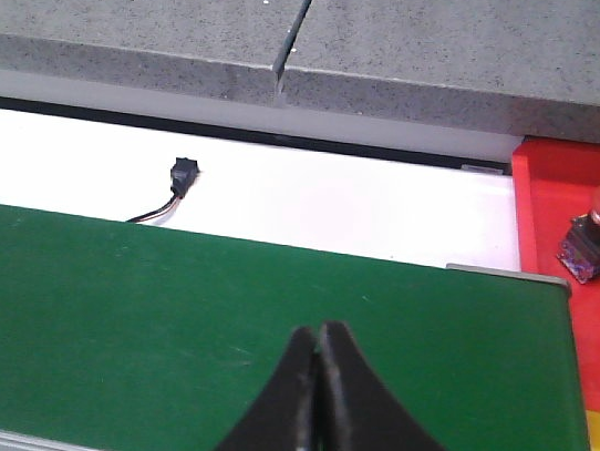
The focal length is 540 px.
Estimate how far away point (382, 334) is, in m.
0.323
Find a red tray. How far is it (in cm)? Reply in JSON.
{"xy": [557, 175], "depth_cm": 49.8}
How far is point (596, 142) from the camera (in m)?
0.460
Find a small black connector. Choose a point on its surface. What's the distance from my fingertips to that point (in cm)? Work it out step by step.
Where the fingertips would meet: at (328, 368), depth ≈ 11.7 cm
Small black connector: at (183, 173), depth ≈ 49.4 cm
Forward = object depth − fingertip depth = 49.4 − 11.7 = 37.7 cm
Right of the fingertips ≈ -12.2 cm
Down from the fingertips ≈ -7.3 cm
Distance = √(forward² + right² + down²) = √(37.7² + (-12.2)² + (-7.3)²) = 40.3 cm
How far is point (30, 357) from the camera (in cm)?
31.1
